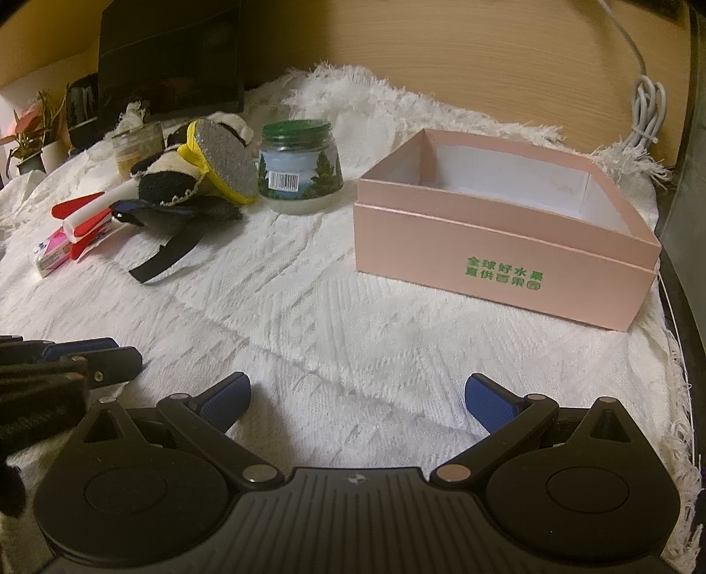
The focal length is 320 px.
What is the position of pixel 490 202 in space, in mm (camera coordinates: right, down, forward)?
(74, -54, 165)

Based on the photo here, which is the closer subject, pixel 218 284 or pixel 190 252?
pixel 218 284

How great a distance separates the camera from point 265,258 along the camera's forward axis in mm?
239

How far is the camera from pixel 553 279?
17.4 centimetres

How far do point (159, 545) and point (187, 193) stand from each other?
29.7 centimetres

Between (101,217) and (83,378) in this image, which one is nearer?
(83,378)

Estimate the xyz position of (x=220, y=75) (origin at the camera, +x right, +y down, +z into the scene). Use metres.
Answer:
(-0.195, -0.325, 0.367)

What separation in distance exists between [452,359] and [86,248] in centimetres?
37.8

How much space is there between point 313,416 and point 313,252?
13.8 cm

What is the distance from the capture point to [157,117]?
50.4cm

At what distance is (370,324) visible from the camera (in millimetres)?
188

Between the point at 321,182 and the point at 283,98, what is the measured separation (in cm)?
25.5

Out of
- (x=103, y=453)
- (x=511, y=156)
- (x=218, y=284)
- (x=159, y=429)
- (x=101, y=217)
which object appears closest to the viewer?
(x=103, y=453)

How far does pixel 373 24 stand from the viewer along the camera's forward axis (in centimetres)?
33.9

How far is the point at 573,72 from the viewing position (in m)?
0.247

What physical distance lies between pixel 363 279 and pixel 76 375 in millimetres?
180

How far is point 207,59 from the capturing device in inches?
14.39

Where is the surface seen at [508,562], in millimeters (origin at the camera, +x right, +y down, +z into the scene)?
(22, 38, 33)

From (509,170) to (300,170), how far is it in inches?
8.55

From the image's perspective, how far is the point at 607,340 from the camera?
0.558 ft

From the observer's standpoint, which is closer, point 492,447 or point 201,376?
point 492,447

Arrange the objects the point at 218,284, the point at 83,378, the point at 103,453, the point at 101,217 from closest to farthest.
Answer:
the point at 103,453 < the point at 83,378 < the point at 218,284 < the point at 101,217

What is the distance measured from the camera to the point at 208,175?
26.4 centimetres
